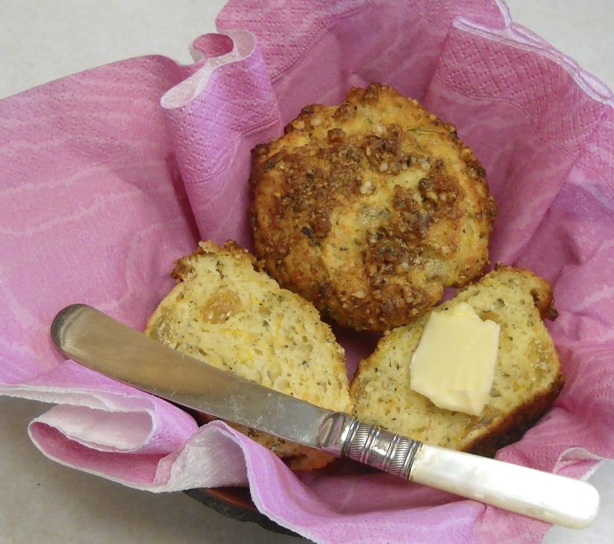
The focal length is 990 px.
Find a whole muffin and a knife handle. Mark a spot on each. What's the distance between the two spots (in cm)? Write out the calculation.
Whole muffin: at (369, 209), depth: about 30.8 cm
Knife handle: at (474, 476), depth: about 26.9 cm
Gap in the image plane: about 7.9 cm
Depth gap = 30.8 - 26.9 = 3.9 cm
Distance = sqrt(gap in the image plane^2 + depth gap^2) = sqrt(7.9^2 + 3.9^2) = 8.8 cm
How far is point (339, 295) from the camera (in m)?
0.307
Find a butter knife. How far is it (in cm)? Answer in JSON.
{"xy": [312, 422], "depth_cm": 27.9}
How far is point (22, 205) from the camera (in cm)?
29.7
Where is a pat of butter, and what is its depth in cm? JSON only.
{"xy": [456, 360], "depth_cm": 29.6}
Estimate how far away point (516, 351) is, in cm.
30.6
